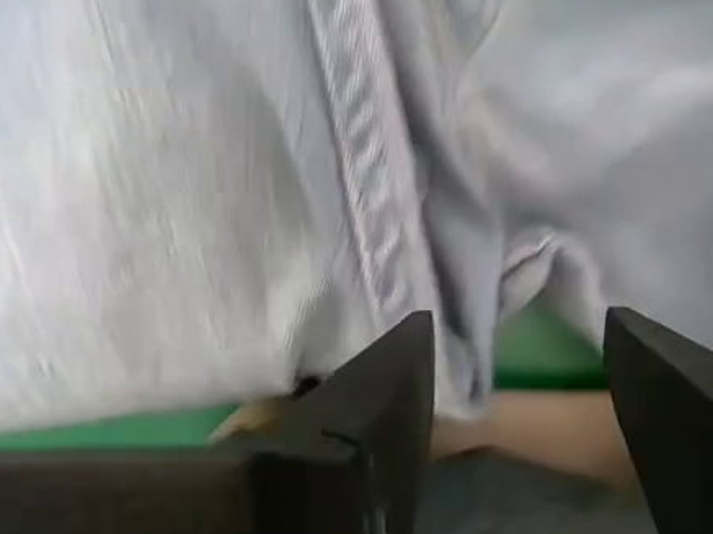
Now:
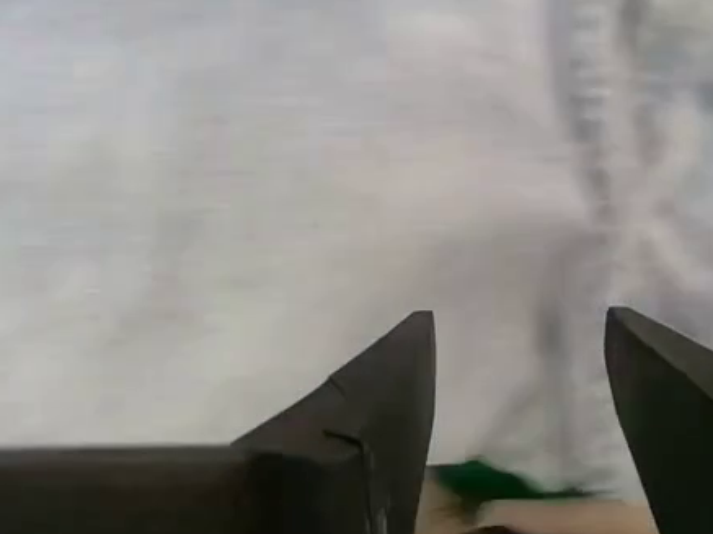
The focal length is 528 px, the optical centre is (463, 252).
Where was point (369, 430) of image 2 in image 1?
on the gripper
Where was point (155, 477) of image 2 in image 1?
on the gripper
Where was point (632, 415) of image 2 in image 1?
on the gripper
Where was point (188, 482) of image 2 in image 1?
on the gripper
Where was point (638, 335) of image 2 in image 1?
on the gripper
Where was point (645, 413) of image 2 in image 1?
on the gripper
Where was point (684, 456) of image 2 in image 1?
on the gripper
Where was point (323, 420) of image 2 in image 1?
on the gripper
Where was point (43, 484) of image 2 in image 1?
on the gripper
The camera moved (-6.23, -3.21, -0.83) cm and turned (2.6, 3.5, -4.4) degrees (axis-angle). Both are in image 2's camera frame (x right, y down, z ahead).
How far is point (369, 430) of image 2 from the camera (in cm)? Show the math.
In image 1: it moves with the camera, so can't triangulate
Depth ≈ 6.1 cm
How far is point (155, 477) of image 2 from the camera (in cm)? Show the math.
In image 1: it moves with the camera, so can't triangulate
Depth ≈ 3.4 cm
